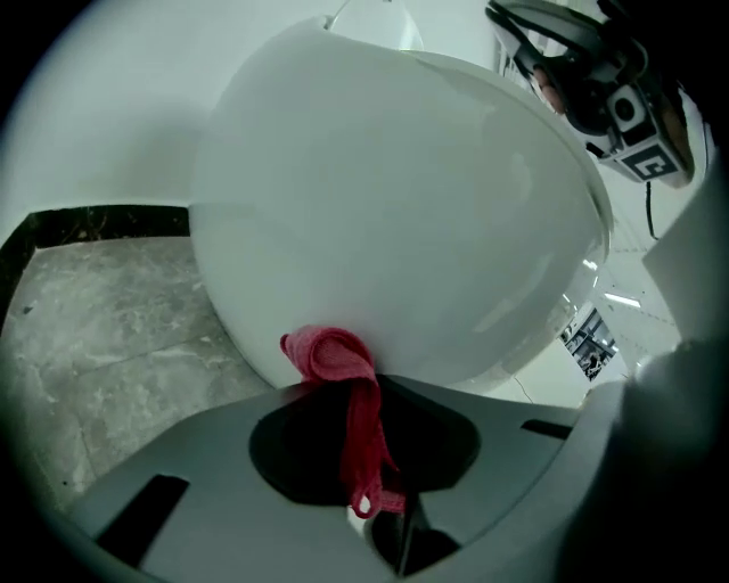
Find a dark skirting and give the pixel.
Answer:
(103, 219)

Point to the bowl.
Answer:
[400,216]

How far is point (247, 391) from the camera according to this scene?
0.703ft

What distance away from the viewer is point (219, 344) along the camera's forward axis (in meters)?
0.24

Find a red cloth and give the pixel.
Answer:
(343,376)
